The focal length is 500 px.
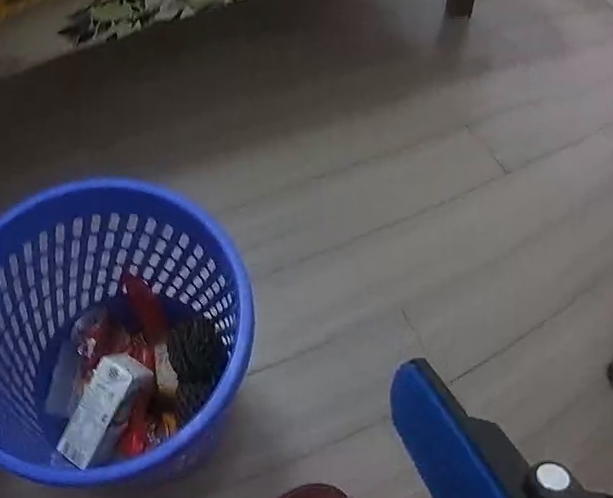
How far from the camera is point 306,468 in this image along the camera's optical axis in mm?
547

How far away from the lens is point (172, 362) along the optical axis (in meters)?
0.51

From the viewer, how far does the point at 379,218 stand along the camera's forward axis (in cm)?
73.2

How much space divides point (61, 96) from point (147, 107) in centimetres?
17.7

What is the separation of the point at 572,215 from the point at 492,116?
23.6cm

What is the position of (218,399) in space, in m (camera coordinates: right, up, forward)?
(-0.055, -0.099, 0.316)

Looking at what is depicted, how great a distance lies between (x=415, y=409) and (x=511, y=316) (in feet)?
2.03

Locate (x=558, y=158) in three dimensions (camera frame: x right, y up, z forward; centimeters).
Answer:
(47.7, 15.6, 83.9)

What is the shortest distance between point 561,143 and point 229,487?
31.84 inches

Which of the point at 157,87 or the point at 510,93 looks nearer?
the point at 157,87

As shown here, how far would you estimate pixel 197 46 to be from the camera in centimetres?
91.3

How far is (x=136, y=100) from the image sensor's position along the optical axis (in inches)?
32.38

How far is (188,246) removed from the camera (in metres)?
0.43

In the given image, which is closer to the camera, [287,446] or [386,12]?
[287,446]

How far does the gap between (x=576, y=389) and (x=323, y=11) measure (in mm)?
870

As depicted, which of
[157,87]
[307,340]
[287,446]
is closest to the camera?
[287,446]

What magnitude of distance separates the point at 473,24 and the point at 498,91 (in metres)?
0.23

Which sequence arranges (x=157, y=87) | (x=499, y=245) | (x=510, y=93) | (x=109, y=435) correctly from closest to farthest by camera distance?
1. (x=109, y=435)
2. (x=499, y=245)
3. (x=157, y=87)
4. (x=510, y=93)

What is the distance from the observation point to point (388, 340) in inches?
25.07

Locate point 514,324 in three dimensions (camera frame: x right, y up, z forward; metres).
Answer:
(0.297, -0.104, 0.660)

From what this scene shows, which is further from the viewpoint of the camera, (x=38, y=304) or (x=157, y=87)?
(x=157, y=87)

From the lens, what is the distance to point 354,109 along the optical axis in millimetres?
848

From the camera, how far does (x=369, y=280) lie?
67.7 centimetres
